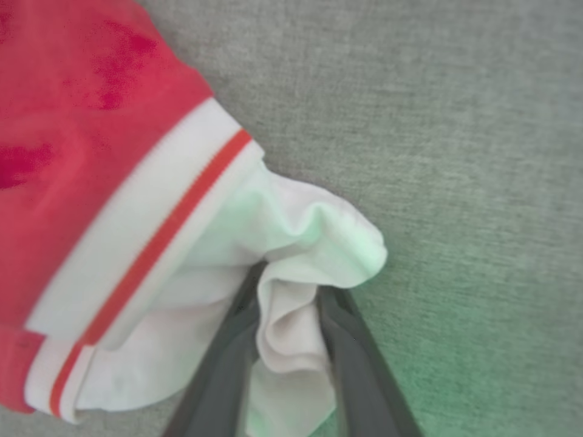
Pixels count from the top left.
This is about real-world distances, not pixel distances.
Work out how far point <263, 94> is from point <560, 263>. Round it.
approx. 10 centimeters
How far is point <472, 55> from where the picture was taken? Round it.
approx. 8 centimeters
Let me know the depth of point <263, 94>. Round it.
approx. 9 centimeters
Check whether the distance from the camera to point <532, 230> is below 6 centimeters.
no
